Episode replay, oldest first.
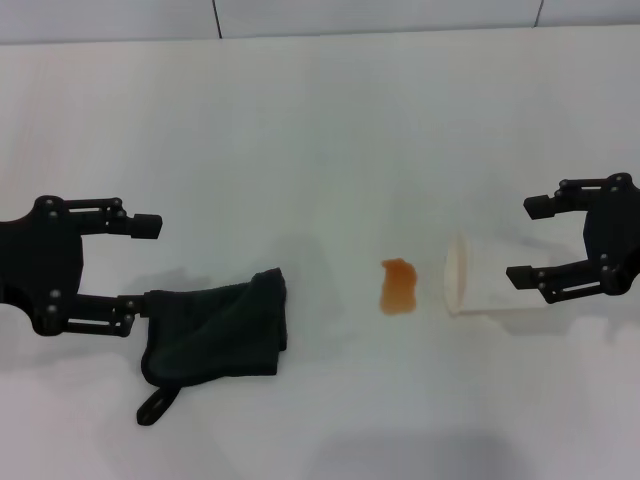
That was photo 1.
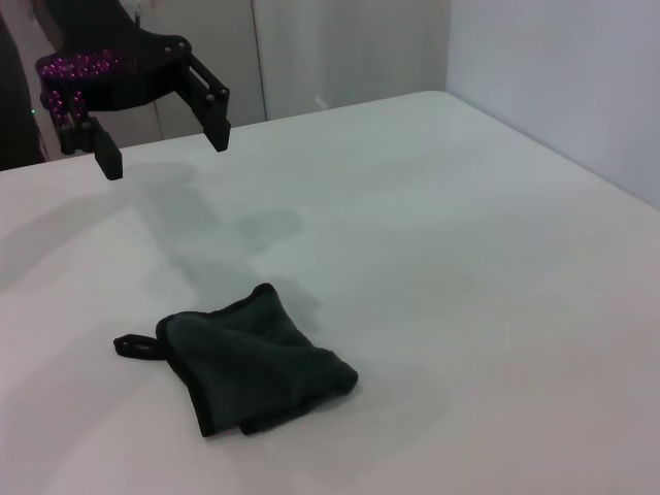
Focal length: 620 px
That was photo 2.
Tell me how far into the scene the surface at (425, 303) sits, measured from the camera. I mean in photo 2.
47.8 centimetres.

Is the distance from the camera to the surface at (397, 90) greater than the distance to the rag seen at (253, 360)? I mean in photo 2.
Yes.

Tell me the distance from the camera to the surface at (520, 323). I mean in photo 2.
45.7 centimetres.

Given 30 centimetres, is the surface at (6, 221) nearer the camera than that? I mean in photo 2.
No.

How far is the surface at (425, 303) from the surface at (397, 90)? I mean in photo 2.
86.1 centimetres.

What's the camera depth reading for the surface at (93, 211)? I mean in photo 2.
60.7 centimetres.

